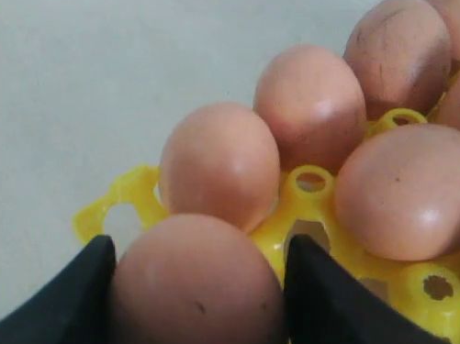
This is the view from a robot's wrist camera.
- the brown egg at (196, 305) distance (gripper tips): 2.9 cm.
